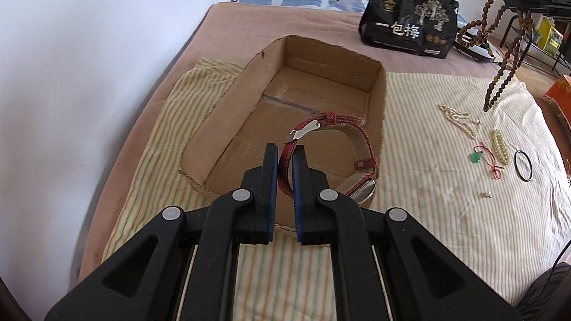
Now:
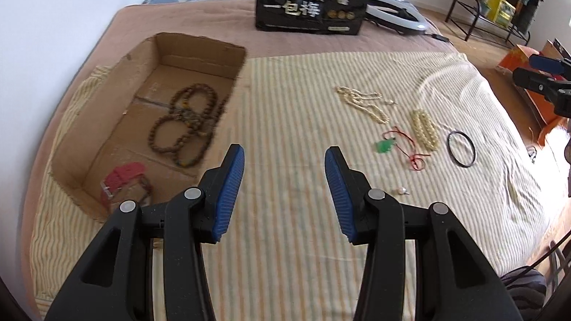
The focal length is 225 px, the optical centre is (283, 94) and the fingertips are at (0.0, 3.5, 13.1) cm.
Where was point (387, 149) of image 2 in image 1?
[477, 160]
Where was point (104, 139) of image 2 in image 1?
[233, 136]
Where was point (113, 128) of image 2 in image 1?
[242, 125]
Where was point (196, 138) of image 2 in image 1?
[344, 141]
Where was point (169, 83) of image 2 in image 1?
[298, 86]
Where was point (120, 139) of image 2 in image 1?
[252, 137]
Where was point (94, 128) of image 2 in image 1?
[226, 123]
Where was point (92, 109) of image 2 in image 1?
[228, 103]
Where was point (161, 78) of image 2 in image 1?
[288, 80]
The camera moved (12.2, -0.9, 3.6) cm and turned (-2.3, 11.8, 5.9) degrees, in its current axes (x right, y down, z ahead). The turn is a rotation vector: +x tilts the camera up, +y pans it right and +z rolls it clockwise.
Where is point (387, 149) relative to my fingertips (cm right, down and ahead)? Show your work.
Match in image 1: (477, 160)
Lens distortion: too large to triangulate
Depth ≈ 27.1 cm
Right of the camera ≈ 13.9 cm
Down from the camera ≈ 7.3 cm
Offset = (right, down, depth) - fingertips = (13.9, 7.3, 27.1) - (0.0, 3.5, 13.1) = (13.9, 3.8, 14.0) cm
Is that point where the fingertips would close? no
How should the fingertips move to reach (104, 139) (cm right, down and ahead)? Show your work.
Match in image 1: (233, 136)
Lens distortion: too large to triangulate
Depth ≈ 22.4 cm
Right of the camera ≈ -23.6 cm
Down from the camera ≈ 6.0 cm
Offset = (right, down, depth) - fingertips = (-23.6, 6.0, 22.4) - (0.0, 3.5, 13.1) = (-23.6, 2.5, 9.3) cm
Is that point where the fingertips would close? no
